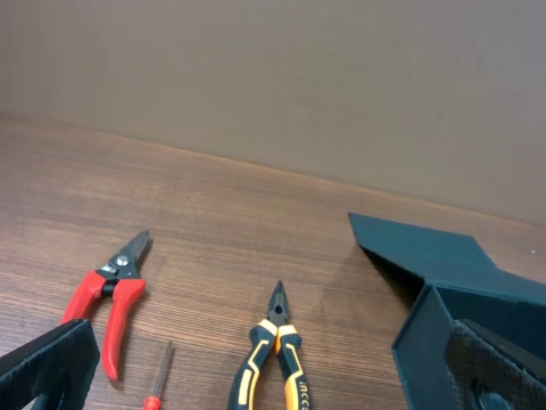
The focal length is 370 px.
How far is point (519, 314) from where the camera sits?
0.30 meters

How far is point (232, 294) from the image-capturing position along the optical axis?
349 mm

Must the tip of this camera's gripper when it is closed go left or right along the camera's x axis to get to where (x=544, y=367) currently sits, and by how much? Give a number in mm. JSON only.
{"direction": "right", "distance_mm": 50}

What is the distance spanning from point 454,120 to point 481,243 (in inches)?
7.70

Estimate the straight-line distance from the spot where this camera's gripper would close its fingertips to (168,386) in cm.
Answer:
20.0

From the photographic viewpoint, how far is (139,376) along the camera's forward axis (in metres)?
0.26

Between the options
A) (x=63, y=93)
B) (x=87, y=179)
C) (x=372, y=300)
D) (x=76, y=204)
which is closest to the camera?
(x=372, y=300)

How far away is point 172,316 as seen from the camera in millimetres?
311

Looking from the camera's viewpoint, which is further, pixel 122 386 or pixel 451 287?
pixel 451 287

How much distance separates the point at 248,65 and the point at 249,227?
0.828 feet

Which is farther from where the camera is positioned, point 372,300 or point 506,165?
point 506,165

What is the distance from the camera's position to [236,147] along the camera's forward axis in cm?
61.7

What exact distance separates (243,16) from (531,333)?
1.637 ft

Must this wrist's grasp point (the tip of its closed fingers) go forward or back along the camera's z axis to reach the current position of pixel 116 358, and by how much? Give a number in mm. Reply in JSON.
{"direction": "forward", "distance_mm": 164}

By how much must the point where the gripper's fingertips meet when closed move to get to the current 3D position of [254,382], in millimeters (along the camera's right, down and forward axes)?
(-12, 89, 160)

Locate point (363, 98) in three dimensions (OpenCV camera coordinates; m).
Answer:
(0.140, -0.164, 0.568)

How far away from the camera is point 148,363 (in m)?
0.27

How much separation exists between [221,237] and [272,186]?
0.17 metres

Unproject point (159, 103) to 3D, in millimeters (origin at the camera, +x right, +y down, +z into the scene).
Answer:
(-178, -161, 584)

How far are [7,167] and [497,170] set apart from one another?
72.8cm

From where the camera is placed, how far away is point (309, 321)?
0.34 metres

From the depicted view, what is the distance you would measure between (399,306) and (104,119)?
52.3 cm

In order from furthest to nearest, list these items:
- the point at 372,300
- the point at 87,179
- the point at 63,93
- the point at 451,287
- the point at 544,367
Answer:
the point at 63,93 → the point at 87,179 → the point at 372,300 → the point at 451,287 → the point at 544,367

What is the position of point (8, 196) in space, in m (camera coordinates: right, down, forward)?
(-0.291, -0.009, 0.404)

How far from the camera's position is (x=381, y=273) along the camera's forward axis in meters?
0.43

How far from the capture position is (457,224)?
0.59 meters

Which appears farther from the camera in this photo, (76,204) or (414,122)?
(414,122)
